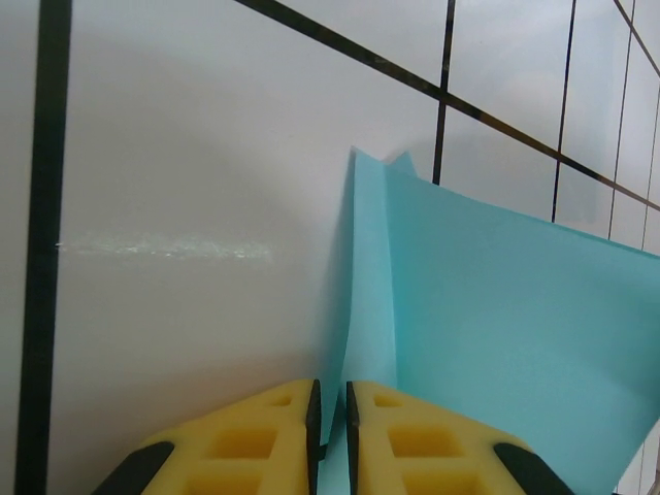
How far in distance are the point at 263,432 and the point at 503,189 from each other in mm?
129

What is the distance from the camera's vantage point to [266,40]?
8.2cm

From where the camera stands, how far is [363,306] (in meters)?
0.11

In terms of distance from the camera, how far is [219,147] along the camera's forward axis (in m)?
0.08

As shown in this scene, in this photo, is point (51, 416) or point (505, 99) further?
point (505, 99)

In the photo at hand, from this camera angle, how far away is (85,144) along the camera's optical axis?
0.205ft

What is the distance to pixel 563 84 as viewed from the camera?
0.622 ft

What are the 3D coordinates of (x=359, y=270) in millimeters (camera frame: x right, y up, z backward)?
(8, -5, -106)

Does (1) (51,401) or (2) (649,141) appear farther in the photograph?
(2) (649,141)

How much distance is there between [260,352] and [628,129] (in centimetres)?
30.4

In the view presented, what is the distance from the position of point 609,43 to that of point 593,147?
6.3 centimetres

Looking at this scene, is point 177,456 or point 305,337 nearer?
point 177,456

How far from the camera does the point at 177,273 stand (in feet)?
0.24

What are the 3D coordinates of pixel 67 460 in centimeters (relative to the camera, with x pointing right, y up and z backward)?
(-4.1, -3.3, -6.4)

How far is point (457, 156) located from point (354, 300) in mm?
63

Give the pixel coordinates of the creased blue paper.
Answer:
(495,330)

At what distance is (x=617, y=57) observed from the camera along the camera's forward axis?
0.800 feet

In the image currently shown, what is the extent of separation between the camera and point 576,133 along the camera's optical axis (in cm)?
20.8
